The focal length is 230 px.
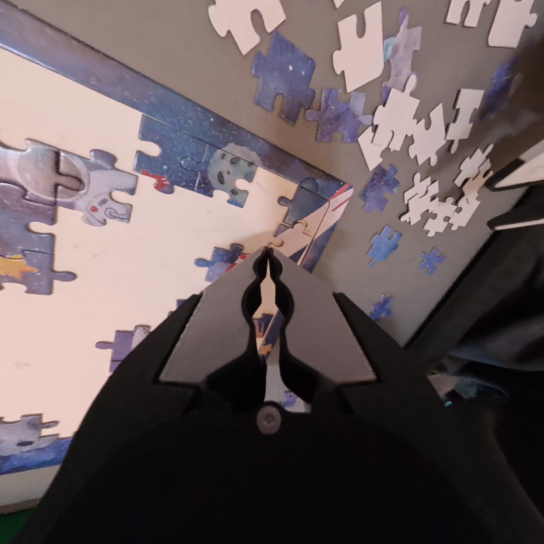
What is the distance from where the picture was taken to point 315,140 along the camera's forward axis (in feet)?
0.48

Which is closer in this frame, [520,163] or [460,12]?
[520,163]

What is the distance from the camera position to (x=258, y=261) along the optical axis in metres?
0.12

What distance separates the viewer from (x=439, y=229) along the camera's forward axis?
233 millimetres

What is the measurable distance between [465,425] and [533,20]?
0.38 metres

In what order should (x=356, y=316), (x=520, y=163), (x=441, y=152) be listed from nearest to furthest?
(x=356, y=316) → (x=520, y=163) → (x=441, y=152)

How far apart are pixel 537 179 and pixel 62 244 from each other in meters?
0.25

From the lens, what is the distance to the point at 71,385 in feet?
0.55

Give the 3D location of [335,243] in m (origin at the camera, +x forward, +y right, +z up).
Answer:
(0.194, 0.053, 0.024)

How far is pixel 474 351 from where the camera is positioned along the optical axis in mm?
345

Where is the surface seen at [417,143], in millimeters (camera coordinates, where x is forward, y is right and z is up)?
(174, 111, 98)

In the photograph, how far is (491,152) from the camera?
206 mm

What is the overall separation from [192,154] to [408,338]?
353 mm

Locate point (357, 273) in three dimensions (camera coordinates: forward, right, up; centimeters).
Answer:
(22.3, 8.4, -0.2)

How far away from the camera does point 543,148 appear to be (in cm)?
10.9

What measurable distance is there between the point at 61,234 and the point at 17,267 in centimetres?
2.9

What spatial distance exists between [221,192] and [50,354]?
15.4 cm

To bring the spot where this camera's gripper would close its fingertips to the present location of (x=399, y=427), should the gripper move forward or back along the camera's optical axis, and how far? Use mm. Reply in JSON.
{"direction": "back", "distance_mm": 99}

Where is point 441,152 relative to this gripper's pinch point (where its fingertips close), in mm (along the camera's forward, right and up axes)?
(34, 138, 83)

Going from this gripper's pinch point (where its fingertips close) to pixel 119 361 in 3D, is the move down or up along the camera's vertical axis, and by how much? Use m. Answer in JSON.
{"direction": "down", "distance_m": 0.081}

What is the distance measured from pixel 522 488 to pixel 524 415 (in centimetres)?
8.6

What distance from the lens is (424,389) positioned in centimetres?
6.2

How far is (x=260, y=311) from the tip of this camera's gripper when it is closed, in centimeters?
6.9

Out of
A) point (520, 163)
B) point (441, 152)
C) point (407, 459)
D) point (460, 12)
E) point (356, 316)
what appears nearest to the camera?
point (407, 459)

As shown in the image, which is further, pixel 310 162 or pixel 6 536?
pixel 6 536

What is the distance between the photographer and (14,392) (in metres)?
0.15

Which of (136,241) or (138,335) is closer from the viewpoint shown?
(136,241)
